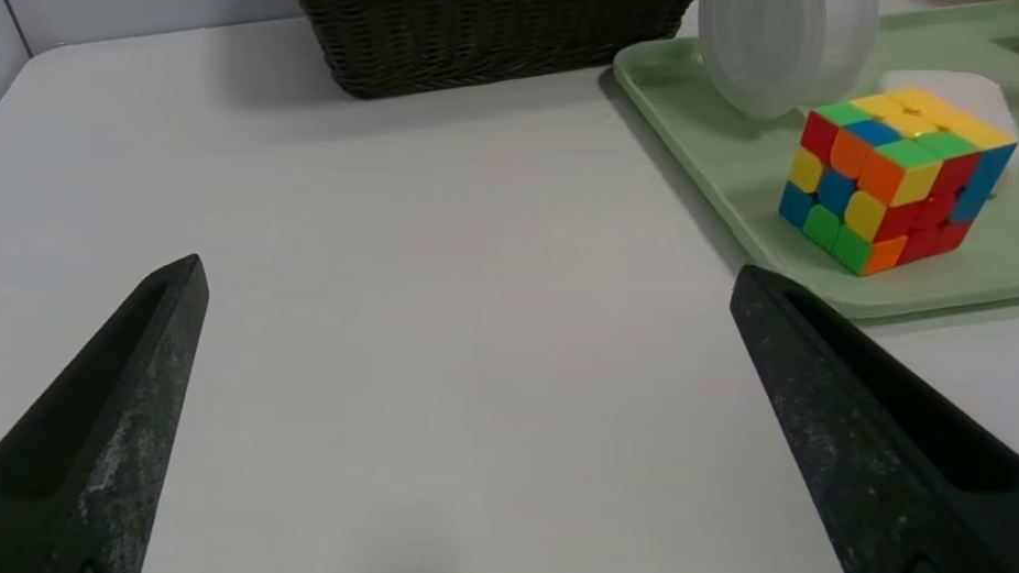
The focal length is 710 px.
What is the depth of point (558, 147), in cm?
40.9
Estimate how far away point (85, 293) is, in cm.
34.5
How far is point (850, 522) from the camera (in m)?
0.089
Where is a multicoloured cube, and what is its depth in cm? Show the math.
Pixel: (902, 160)
Opposite edges: (844, 265), (930, 95)
Apparent span = √((930 - 844)² + (265 - 95)²) = 191 px
Real span ≈ 8.0 cm
Distance = focal length × real span / apparent span = 710 × 8.0 / 191 = 29.7 cm
